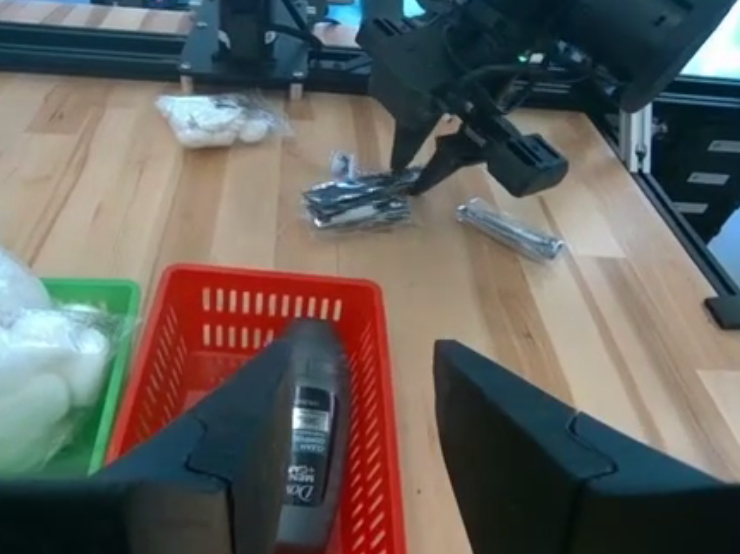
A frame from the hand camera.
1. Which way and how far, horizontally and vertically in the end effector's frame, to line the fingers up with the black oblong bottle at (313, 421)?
The gripper should go 1.4 cm to the left and 9.9 cm down.
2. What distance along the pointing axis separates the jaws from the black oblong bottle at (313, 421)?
About 11.8 cm, forward only.
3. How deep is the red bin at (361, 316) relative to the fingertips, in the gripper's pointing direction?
17.1 cm.
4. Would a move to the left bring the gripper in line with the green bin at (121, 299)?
Yes
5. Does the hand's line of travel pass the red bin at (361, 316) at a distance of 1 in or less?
No
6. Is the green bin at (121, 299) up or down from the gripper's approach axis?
In the end effector's frame, the vertical direction toward the green bin at (121, 299) is down.
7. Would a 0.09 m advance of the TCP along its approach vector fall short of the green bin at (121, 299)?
Yes
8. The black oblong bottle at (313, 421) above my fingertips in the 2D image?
No.
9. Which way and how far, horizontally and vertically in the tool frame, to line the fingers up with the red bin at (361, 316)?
The sideways and vertical offset from the gripper's axis to the red bin at (361, 316) is 1.0 cm to the right and 7.2 cm down.
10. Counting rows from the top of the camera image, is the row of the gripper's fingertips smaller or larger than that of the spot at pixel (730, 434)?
The row number is smaller for the gripper's fingertips.
